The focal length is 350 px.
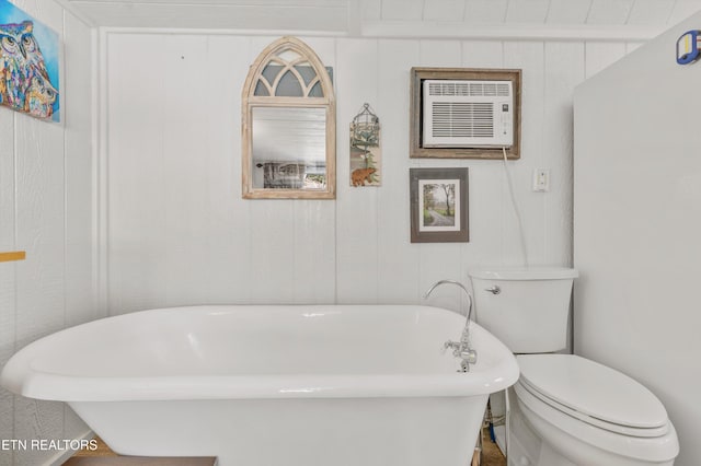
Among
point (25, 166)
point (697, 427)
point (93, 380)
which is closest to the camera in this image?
point (93, 380)

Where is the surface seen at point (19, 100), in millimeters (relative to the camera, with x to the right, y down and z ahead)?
(-1170, -470, 1246)

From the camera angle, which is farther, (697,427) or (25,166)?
(25,166)

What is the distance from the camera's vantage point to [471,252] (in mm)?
1759

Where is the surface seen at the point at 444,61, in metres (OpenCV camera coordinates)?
(0.46, -0.85, 1.74)

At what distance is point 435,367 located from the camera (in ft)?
4.69

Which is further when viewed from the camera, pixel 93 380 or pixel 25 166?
pixel 25 166

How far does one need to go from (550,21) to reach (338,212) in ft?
4.58

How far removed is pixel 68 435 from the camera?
4.78 ft

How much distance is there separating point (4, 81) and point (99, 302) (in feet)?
3.21

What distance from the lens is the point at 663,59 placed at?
1.21 m

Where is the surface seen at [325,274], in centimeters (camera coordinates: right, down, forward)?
(-12, 20, 174)

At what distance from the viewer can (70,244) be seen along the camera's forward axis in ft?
5.00

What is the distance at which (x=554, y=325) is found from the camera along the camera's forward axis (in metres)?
1.55

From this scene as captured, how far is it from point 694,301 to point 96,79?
2530 millimetres

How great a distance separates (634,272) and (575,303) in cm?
37

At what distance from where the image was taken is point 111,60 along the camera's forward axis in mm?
1691

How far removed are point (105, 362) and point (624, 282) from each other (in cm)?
198

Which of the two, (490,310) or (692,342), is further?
(490,310)

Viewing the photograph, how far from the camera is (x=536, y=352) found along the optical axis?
155 centimetres

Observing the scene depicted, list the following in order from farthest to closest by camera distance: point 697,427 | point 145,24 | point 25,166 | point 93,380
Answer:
1. point 145,24
2. point 25,166
3. point 697,427
4. point 93,380

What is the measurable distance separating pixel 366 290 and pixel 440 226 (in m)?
0.48

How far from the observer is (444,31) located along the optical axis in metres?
1.71
